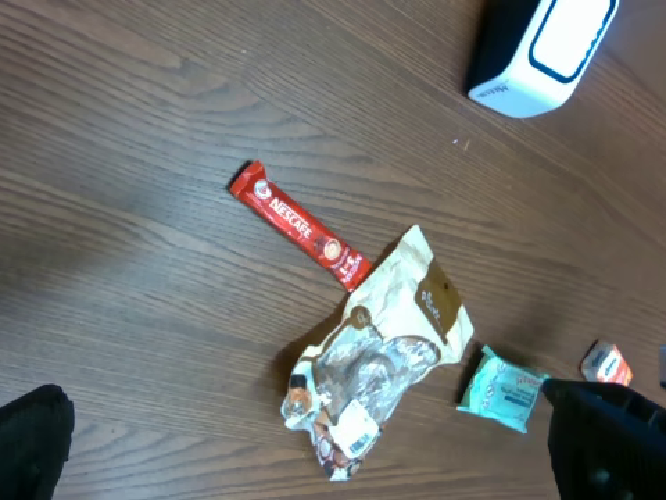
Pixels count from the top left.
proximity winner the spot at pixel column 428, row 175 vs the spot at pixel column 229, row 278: spot at pixel column 229, row 278
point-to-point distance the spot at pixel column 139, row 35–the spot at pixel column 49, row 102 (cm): 7.9
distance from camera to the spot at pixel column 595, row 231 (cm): 60.6
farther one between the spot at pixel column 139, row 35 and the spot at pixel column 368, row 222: spot at pixel column 368, row 222
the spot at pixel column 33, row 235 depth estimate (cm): 29.7
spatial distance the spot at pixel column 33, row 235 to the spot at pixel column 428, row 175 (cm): 34.8
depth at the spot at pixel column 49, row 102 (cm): 29.2
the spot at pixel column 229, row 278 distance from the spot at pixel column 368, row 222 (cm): 14.2
